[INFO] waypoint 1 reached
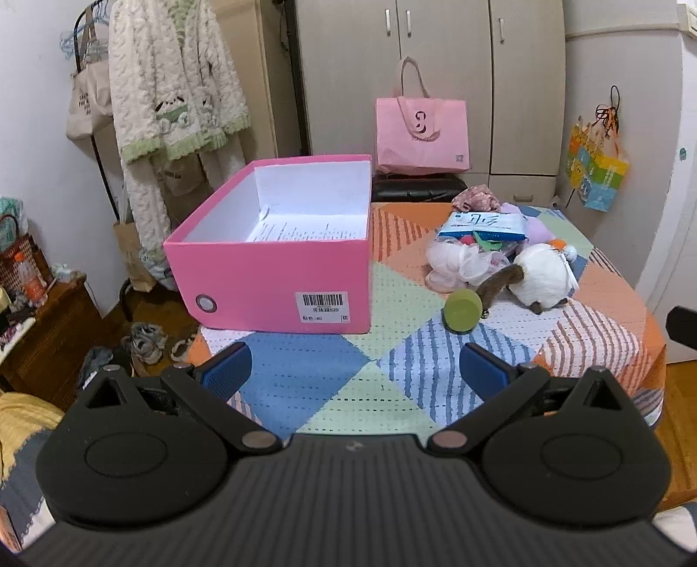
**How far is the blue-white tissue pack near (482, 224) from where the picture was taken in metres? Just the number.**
0.412

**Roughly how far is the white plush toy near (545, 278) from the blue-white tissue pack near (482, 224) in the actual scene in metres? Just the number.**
0.130

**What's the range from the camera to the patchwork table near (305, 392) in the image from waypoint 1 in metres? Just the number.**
0.285

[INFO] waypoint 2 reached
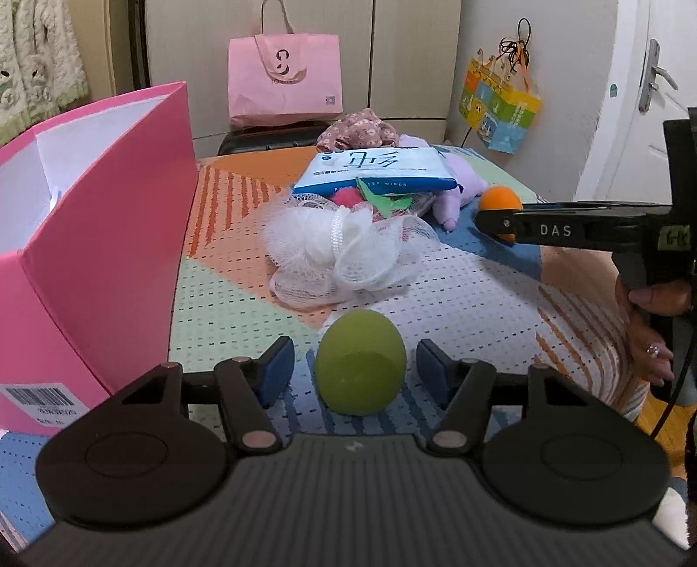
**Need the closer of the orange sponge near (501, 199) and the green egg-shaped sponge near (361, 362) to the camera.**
green egg-shaped sponge

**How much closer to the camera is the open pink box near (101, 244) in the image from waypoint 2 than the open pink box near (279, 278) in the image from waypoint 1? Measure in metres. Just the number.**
0.198

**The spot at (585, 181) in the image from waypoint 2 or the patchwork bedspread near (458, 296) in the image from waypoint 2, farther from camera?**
spot at (585, 181) in the image from waypoint 2

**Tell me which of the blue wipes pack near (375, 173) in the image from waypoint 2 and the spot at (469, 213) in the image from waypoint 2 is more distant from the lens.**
spot at (469, 213) in the image from waypoint 2

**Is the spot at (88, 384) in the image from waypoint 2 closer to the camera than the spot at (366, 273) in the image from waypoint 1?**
yes

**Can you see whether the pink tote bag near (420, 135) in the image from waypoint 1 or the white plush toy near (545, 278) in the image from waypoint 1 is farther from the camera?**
pink tote bag

